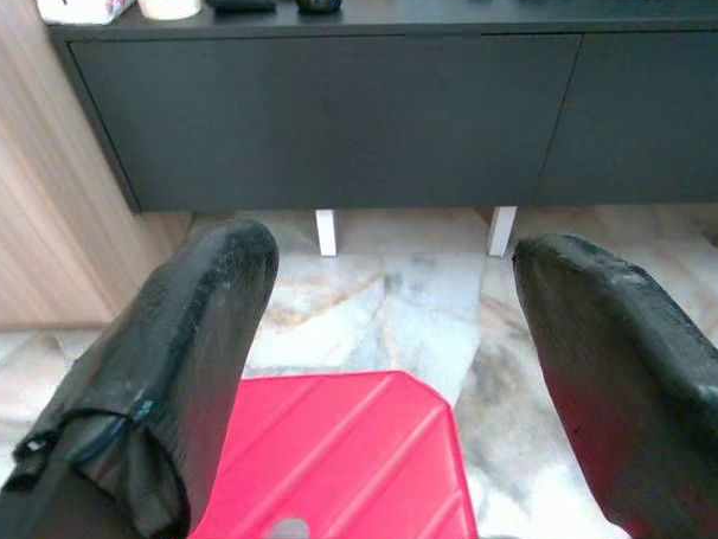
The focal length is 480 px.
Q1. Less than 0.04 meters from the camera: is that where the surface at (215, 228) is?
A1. no

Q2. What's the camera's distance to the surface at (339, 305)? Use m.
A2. That's 1.046 meters.

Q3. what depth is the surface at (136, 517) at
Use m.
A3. It's about 0.061 meters away.

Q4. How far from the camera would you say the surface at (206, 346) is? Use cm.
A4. 6.5 centimeters or so.

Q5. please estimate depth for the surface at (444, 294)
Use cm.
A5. 105.8 centimeters or so.

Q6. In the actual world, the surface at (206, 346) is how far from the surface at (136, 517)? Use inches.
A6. Best guess: 0.9 inches.

